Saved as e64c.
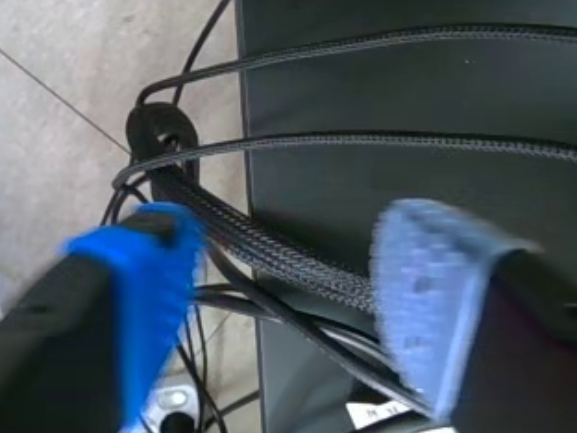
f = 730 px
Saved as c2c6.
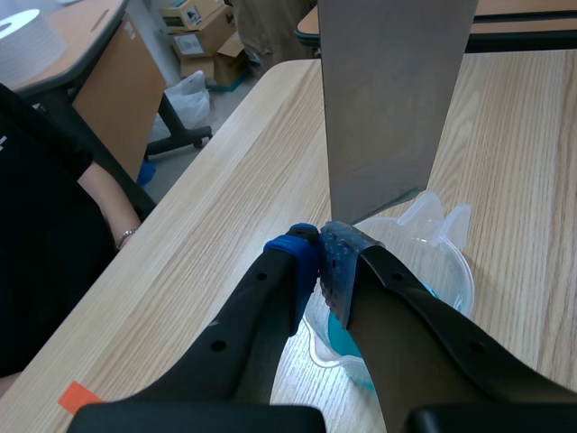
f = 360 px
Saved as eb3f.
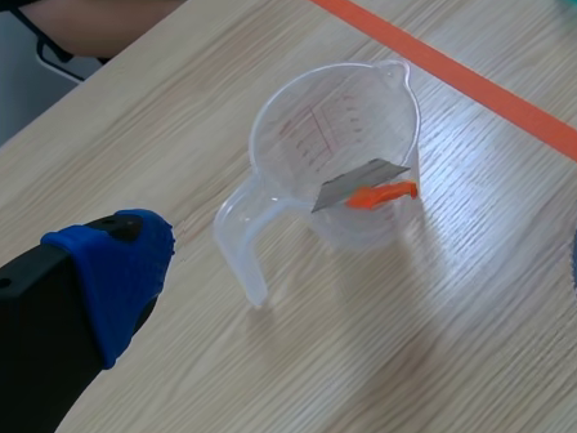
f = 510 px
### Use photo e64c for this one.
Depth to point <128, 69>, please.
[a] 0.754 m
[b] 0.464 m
a

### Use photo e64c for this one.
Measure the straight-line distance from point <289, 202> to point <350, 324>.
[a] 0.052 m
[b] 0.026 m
a

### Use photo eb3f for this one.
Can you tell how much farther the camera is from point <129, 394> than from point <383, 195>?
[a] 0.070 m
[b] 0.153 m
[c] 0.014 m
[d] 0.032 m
a

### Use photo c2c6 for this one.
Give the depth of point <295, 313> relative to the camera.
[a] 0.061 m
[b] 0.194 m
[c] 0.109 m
c

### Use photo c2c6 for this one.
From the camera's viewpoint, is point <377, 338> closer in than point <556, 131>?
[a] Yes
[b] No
a

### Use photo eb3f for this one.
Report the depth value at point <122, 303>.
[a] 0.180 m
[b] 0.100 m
b

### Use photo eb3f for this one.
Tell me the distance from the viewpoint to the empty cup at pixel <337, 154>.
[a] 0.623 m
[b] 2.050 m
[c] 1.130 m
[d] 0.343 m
d

